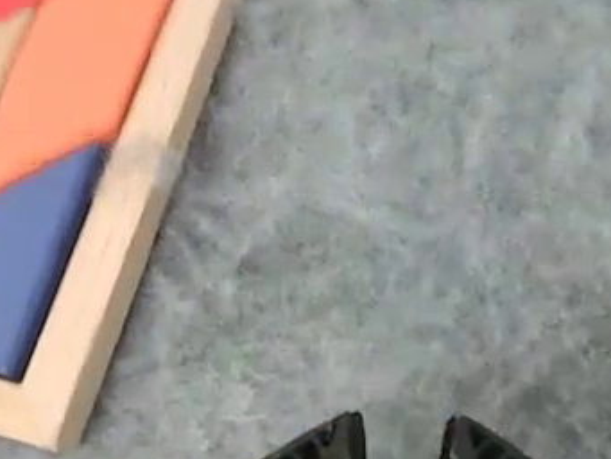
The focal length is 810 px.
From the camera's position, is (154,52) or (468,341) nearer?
(468,341)

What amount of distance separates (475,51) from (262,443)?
0.093 metres

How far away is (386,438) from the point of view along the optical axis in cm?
14.9

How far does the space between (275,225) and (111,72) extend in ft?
0.151

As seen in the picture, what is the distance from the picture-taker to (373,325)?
15.8 cm

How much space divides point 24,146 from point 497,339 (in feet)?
0.337

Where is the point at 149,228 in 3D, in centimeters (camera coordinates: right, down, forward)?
(-3.1, 0.0, 16.9)

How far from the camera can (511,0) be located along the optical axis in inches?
6.96

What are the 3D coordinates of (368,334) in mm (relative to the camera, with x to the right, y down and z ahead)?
(12, 20, 157)

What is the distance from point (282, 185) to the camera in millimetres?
173

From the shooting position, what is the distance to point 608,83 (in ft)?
0.544

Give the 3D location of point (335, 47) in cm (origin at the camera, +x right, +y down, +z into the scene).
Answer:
(0.7, -3.9, 18.1)

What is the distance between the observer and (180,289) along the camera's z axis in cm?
16.9

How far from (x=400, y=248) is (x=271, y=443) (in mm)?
46

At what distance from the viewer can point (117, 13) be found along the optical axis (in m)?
0.183

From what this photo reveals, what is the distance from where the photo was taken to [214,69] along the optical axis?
0.183m

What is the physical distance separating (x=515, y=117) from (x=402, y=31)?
0.105 feet

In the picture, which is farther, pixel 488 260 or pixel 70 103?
pixel 70 103

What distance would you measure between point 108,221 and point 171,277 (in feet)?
0.052

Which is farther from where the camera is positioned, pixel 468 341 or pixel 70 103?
pixel 70 103

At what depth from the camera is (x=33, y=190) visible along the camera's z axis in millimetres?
172
